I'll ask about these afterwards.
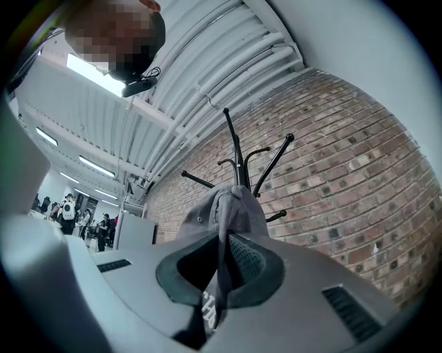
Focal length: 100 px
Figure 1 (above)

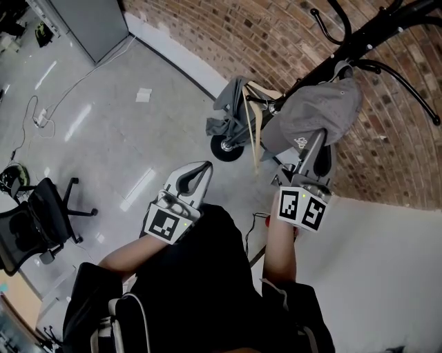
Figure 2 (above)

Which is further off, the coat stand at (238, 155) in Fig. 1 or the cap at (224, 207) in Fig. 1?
the coat stand
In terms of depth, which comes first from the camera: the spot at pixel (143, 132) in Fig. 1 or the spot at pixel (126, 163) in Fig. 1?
the spot at pixel (143, 132) in Fig. 1
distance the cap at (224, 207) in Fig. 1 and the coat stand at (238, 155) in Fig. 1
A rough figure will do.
1 foot
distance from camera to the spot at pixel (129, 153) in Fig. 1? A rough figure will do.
7 feet
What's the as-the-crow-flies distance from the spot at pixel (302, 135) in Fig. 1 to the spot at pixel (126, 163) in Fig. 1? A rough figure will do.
12 feet
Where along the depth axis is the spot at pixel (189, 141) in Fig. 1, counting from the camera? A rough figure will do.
5 feet
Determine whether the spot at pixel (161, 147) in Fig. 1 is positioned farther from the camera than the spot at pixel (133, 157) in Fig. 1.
no
